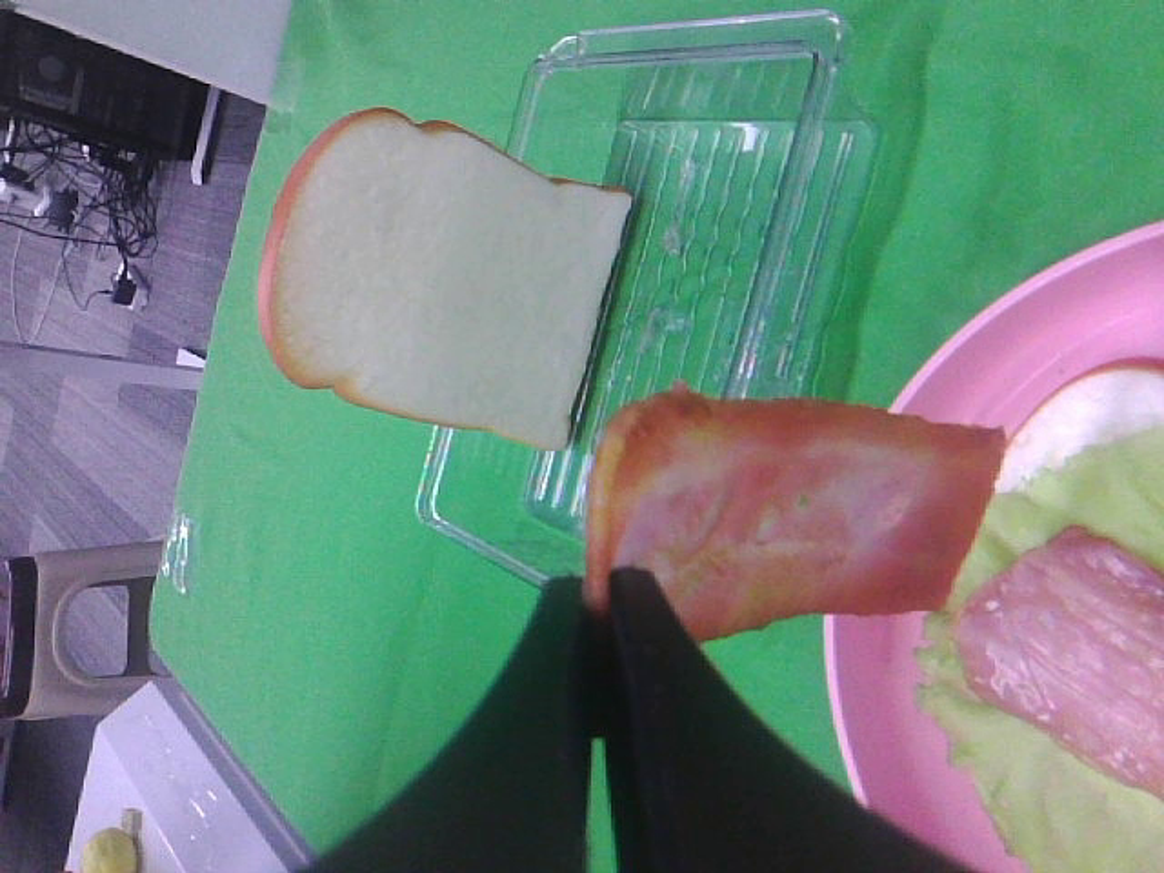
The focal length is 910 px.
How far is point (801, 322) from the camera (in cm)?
30.6
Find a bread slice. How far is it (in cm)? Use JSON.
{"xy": [433, 273], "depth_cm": 31.6}
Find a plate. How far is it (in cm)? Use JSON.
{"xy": [1088, 313], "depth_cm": 23.1}
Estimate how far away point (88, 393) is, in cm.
261.5
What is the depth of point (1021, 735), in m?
0.22
